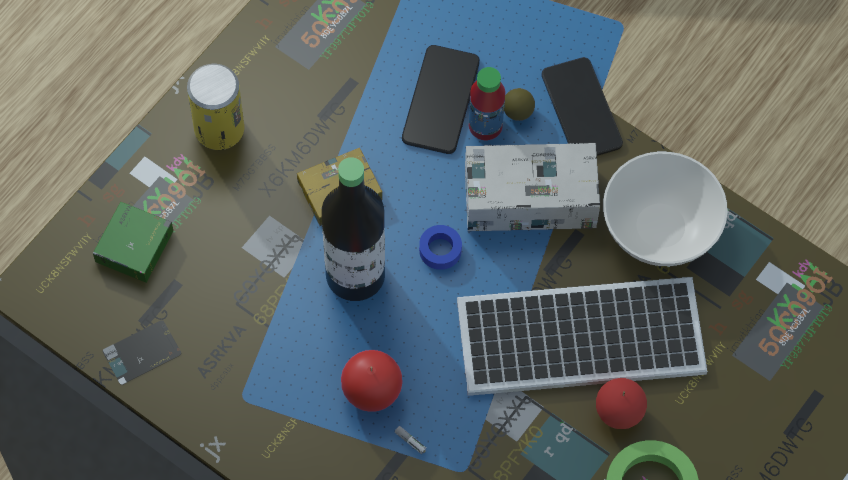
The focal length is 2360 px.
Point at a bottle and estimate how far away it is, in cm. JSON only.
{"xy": [487, 105], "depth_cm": 301.2}
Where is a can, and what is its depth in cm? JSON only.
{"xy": [216, 106], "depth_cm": 297.9}
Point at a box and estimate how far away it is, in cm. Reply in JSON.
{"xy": [531, 187], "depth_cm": 299.6}
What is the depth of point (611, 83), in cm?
400.2
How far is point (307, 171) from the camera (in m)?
3.05
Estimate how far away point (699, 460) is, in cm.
291.5
